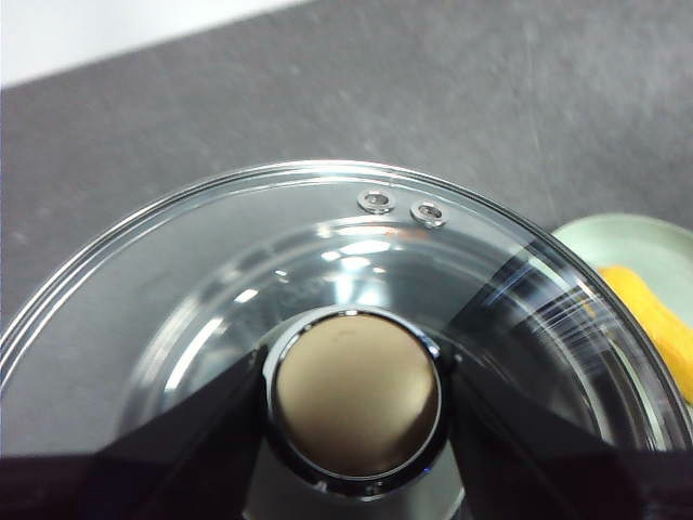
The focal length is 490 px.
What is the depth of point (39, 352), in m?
0.150
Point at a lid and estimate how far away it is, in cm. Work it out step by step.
Location: (177, 291)
Opposite edges: (23, 308), (619, 304)
Apparent size = sqrt((619 - 23)**2 + (308 - 304)**2) = 596 px
Real size ~ 19.3 cm
Depth = focal length * real size / apparent size = 490 * 19.3 / 596 = 15.9 cm
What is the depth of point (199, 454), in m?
0.082
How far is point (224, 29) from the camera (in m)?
0.630
